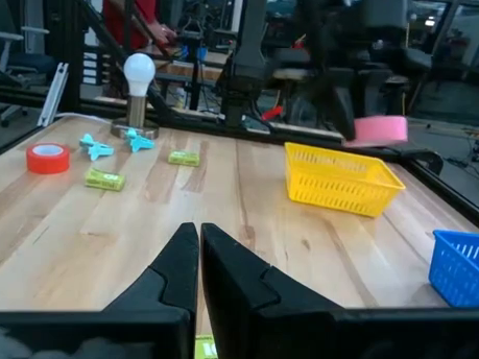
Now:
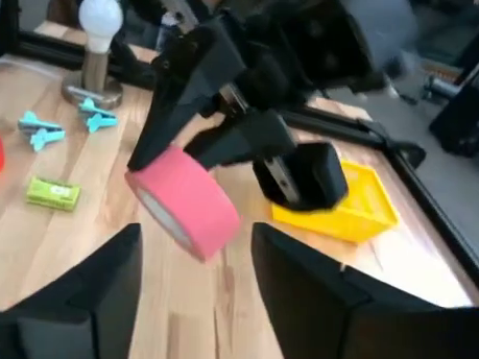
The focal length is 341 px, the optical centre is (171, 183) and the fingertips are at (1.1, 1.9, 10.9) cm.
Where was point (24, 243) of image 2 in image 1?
[84, 205]
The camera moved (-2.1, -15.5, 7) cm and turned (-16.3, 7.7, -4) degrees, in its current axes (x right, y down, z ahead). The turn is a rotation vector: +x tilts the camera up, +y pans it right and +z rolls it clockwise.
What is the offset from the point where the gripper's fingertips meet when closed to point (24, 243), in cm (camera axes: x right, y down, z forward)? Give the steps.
Same point in image 1: (84, 205)
Lens distortion: small
Corrected for the turn = (84, 205) rotated by (16.3, -7.7, 4) degrees = (32, 97)
Shift in y = 97 - 243 = -146 px
Pixels from centre = 97 - 183 = -86 px
Depth = (focal length * move down - pixels from centre * move ahead) / shift = (341 * (-15.5) - (-86) * 7) / (-146) = (-5285.5 - (-602)) / (-146) = -4683.5 / (-146) = 32.1 cm
Right of the camera ≈ -14.0 cm
Down from the camera ≈ 5.7 cm
From the fingertips = (right, down, depth) - fingertips = (-14.0, 5.7, 32.1) - (1.1, 1.9, 10.9) = (-15.1, 3.8, 21.2) cm
Between the fingers? no
